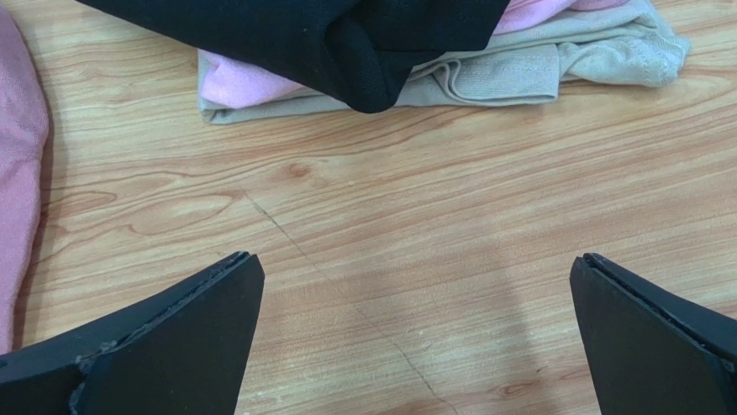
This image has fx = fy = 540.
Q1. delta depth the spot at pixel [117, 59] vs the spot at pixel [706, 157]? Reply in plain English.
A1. That's about 0.052 meters.

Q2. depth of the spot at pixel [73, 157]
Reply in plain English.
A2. Estimated at 0.259 meters.

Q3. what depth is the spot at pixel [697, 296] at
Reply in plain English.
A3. Roughly 0.205 meters.

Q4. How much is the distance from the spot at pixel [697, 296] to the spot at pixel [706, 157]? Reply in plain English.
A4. Somewhere around 0.069 meters.

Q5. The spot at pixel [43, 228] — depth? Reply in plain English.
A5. Somewhere near 0.243 meters.

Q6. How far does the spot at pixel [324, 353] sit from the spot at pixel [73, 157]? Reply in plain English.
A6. 0.150 meters or so.

